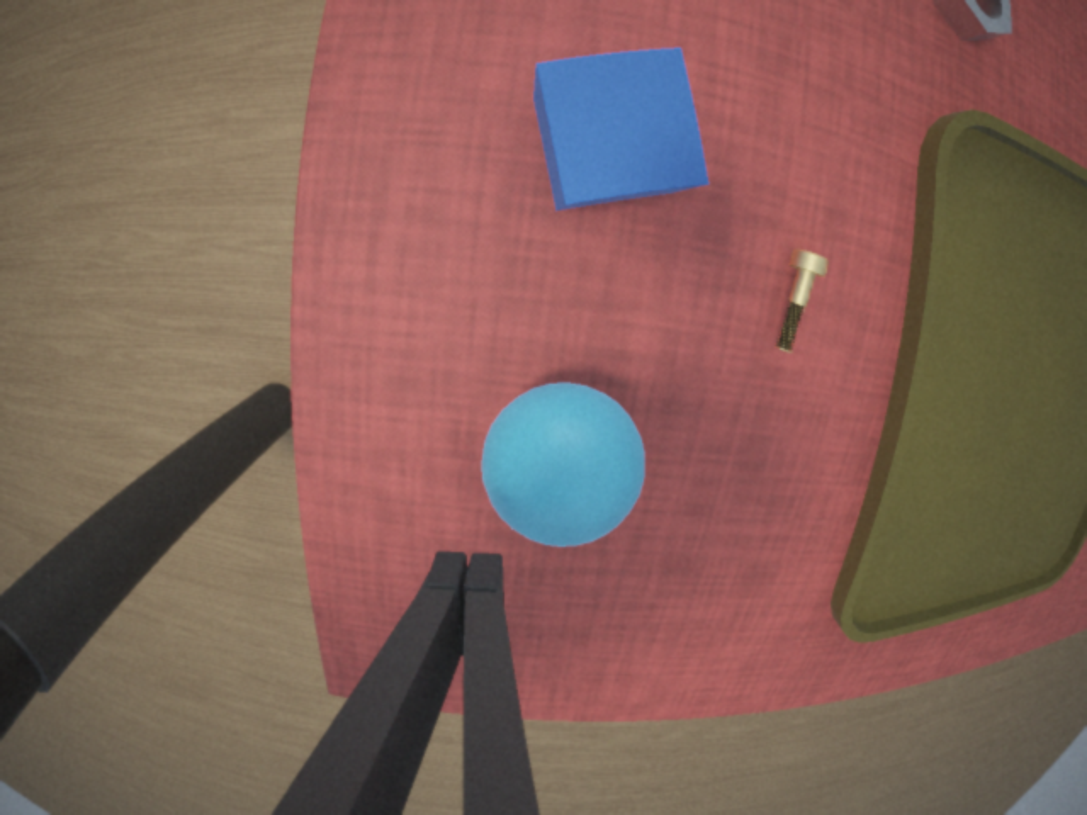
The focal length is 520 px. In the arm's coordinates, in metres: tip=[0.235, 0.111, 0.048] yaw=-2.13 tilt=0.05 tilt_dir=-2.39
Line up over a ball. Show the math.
Ball: pixel (563, 464)
Spot straight below the gripper: (489, 458)
Gap right in the image ≈ 0.026 m
Gap up in the image ≈ 0.023 m
Image right, in the arm's axes = (cos(yaw), sin(yaw)) = (cos(-2.13), sin(-2.13)) = (-0.531, -0.848)
Image up, in the arm's axes = (-sin(yaw), cos(yaw)) = (0.848, -0.531)
Move = gap right × image right + gap up × image up = 0.026 × (-0.531, -0.848) + 0.023 × (0.848, -0.531) = (0.006, -0.034) m
Target = tip + move = (0.235, 0.111) + (0.006, -0.034) = (0.241, 0.077) m
Length of the move = √(0.006² + (-0.034)²) = 0.035 m
Lined up to begin with (within 0.02 m)? 0.035 ≥ 0.02, so no
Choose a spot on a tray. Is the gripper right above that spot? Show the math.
Tray: pixel (980, 391)
Spot straight below the gripper: (489, 458)
Gap right in the image ≈ 0.251 m
Gap up in the image ≈ 0.031 m
Image right, in the arm's axes = (cos(yaw), sin(yaw)) = (cos(-2.13), sin(-2.13)) = (-0.531, -0.848)
Image up, in the arm's axes = (-sin(yaw), cos(yaw)) = (0.848, -0.531)
Move = gap right × image right + gap up × image up = 0.251 × (-0.531, -0.848) + 0.031 × (0.848, -0.531) = (-0.107, -0.229) m
Target = tip + move = (0.235, 0.111) + (-0.107, -0.229) = (0.128, -0.118) m
Length of the move = √((-0.107)² + (-0.229)²) = 0.253 m
Lined up (within 0.02 m)? 0.253 ≥ 0.02, so no
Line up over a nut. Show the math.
Nut: pixel (974, 21)
Spot straight below the gripper: (489, 458)
Gap right in the image ≈ 0.217 m
Gap up in the image ≈ 0.214 m
Image right, in the arm's axes = (cos(yaw), sin(yaw)) = (cos(-2.13), sin(-2.13)) = (-0.531, -0.848)
Image up, in the arm's axes = (-sin(yaw), cos(yaw)) = (0.848, -0.531)
Move = gap right × image right + gap up × image up = 0.217 × (-0.531, -0.848) + 0.214 × (0.848, -0.531) = (0.066, -0.298) m
Target = tip + move = (0.235, 0.111) + (0.066, -0.298) = (0.301, -0.187) m
Length of the move = √(0.066² + (-0.298)²) = 0.305 m
Lined up to begin with (within 0.02 m)? 0.305 ≥ 0.02, so no
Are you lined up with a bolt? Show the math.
Bolt: pixel (800, 292)
Spot straight below the gripper: (489, 458)
Gap right in the image ≈ 0.120 m
Gap up in the image ≈ 0.072 m
Image right, in the arm's axes = (cos(yaw), sin(yaw)) = (cos(-2.13), sin(-2.13)) = (-0.531, -0.848)
Image up, in the arm's axes = (-sin(yaw), cos(yaw)) = (0.848, -0.531)
Move = gap right × image right + gap up × image up = 0.120 × (-0.531, -0.848) + 0.072 × (0.848, -0.531) = (-0.003, -0.140) m
Target = tip + move = (0.235, 0.111) + (-0.003, -0.140) = (0.232, -0.029) m
Length of the move = √((-0.003)² + (-0.140)²) = 0.140 m
Lined up (within 0.02 m)? 0.140 ≥ 0.02, so no
